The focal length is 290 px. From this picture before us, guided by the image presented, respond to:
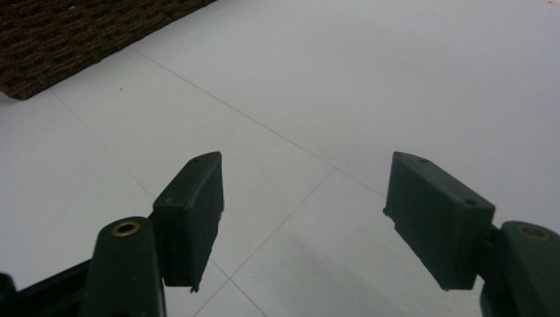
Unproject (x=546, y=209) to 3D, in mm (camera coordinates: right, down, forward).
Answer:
(143, 28, 153)

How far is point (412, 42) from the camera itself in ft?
0.881

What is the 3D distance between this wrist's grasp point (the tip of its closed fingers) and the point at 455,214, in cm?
5.5

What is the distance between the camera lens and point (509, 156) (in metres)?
0.177

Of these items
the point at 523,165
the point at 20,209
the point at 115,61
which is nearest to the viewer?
the point at 523,165

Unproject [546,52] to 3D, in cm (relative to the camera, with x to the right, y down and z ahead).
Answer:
(22.1, -8.8, 23.7)

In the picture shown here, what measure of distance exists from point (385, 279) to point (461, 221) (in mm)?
86

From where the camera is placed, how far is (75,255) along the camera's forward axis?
169 millimetres

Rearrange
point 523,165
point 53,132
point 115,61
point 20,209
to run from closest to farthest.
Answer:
point 523,165 → point 20,209 → point 53,132 → point 115,61

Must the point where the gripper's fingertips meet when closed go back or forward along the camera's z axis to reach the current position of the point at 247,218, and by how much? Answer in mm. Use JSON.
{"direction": "forward", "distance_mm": 60}

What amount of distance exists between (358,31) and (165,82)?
198 millimetres

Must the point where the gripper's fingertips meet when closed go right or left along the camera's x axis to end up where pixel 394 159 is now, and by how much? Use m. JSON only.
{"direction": "right", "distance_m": 0.030}

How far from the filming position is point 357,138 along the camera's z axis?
0.662ft

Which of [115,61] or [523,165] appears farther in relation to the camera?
[115,61]

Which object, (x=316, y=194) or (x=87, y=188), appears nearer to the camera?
(x=316, y=194)

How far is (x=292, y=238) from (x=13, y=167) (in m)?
0.227

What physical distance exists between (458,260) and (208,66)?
0.871 feet

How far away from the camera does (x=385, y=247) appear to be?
5.95 inches

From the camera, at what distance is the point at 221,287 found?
0.148 metres

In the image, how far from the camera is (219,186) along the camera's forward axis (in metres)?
0.096

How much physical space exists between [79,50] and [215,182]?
298mm

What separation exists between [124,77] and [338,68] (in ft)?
0.688

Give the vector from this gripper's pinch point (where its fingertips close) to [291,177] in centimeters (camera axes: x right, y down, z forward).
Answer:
(-0.1, 0.6, 7.5)

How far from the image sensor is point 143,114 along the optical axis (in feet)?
0.807

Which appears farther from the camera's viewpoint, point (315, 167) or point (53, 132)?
point (53, 132)

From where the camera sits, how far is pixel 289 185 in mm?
183

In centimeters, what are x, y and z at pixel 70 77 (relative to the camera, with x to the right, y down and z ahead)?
(-21.7, -8.4, 29.7)
